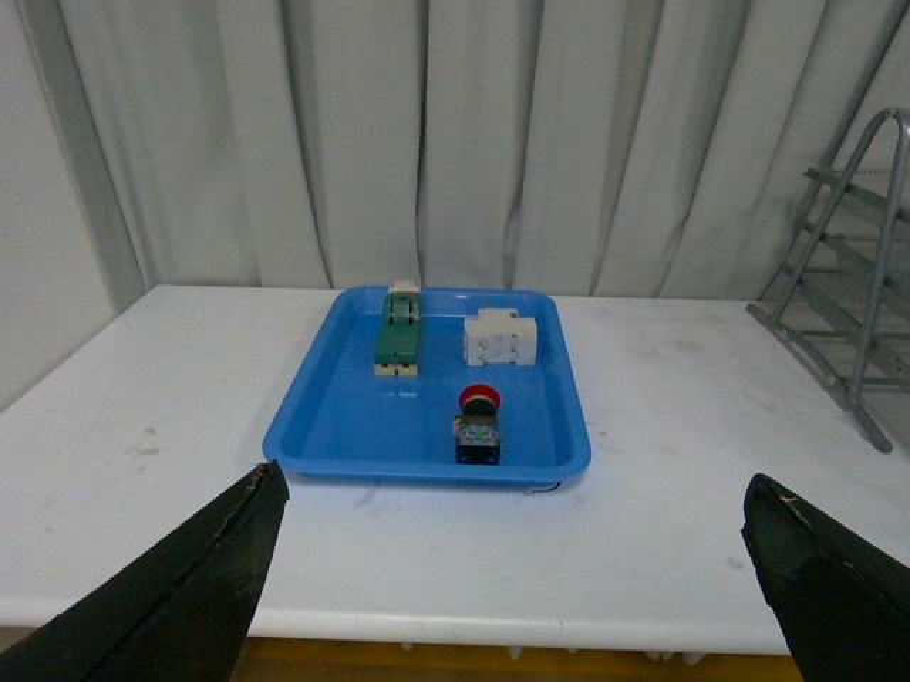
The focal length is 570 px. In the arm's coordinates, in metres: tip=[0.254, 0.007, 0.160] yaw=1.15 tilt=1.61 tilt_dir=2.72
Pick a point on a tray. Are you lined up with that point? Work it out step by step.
Tray: pixel (357, 412)
Going straight down, the gripper lands: below the image
Offset right in the image ≈ -0.093 m
Offset up in the image ≈ 0.368 m
Image right, in the arm's axes = (cos(yaw), sin(yaw)) = (cos(1.15), sin(1.15)) = (0.408, 0.913)
Image up, in the arm's axes = (-sin(yaw), cos(yaw)) = (-0.913, 0.408)
Move = offset right × image right + offset up × image up = -0.093 × (0.408, 0.913) + 0.368 × (-0.913, 0.408) = (-0.374, 0.065) m
New position = tip + move = (0.254, 0.007) + (-0.374, 0.065) = (-0.120, 0.072) m
Distance to move = √((-0.374)² + 0.065²) = 0.380 m
Lined up (within 0.02 m)? 0.380 ≥ 0.02, so no
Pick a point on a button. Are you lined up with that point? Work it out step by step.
Button: pixel (479, 421)
Going straight down, the gripper lands: below the image
Offset right in the image ≈ 0.019 m
Offset up in the image ≈ 0.315 m
Image right, in the arm's axes = (cos(yaw), sin(yaw)) = (cos(1.15), sin(1.15)) = (0.408, 0.913)
Image up, in the arm's axes = (-sin(yaw), cos(yaw)) = (-0.913, 0.408)
Move = offset right × image right + offset up × image up = 0.019 × (0.408, 0.913) + 0.315 × (-0.913, 0.408) = (-0.280, 0.146) m
New position = tip + move = (0.254, 0.007) + (-0.280, 0.146) = (-0.026, 0.153) m
Distance to move = √((-0.280)² + 0.146²) = 0.316 m
Lined up (within 0.02 m)? 0.316 ≥ 0.02, so no
